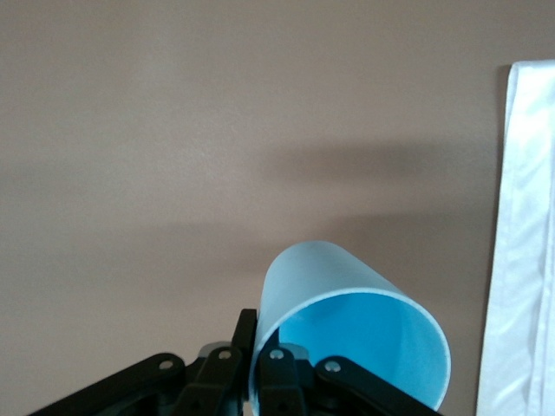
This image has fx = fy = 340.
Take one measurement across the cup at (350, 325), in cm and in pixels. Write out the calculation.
Physical size ≈ 7.0 cm
Endpoints: (257, 329), (438, 323)
Apparent size = √((438 - 257)² + (329 - 323)²) = 181 px
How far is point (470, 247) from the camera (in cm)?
29.5
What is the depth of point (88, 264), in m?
0.319
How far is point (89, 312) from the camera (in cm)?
32.5
